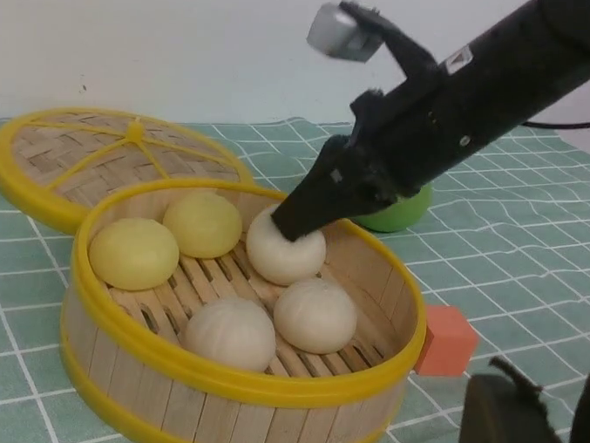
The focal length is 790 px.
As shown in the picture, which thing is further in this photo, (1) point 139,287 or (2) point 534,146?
(2) point 534,146

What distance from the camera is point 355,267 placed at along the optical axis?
0.55 metres

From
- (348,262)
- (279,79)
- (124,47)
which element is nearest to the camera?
(348,262)

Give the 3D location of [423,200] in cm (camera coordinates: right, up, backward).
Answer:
(11.3, 1.9, -69.9)

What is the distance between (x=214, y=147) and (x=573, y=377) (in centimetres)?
35.0

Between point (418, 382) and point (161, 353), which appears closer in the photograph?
point (161, 353)

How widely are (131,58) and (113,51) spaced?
0.02 metres

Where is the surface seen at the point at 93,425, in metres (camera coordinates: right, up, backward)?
(-0.107, -0.109, -0.413)

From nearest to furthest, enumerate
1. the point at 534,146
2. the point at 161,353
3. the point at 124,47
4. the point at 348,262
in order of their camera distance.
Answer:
the point at 161,353, the point at 348,262, the point at 124,47, the point at 534,146

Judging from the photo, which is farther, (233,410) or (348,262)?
(348,262)

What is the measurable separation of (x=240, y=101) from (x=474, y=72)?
0.43 meters

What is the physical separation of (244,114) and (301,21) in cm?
11.3

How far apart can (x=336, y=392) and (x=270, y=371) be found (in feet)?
0.18

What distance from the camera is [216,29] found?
2.544 ft

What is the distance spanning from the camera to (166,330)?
460mm

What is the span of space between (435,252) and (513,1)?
40.7 cm

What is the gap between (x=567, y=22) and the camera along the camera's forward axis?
41.5 centimetres

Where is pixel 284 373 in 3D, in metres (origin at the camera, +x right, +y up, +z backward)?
(-0.006, -0.088, -0.453)

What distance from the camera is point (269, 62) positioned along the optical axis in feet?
2.72

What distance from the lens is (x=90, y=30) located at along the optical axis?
708mm

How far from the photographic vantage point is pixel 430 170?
46.8 cm

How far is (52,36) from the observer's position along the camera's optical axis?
0.69 meters

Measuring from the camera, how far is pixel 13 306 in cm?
48.0
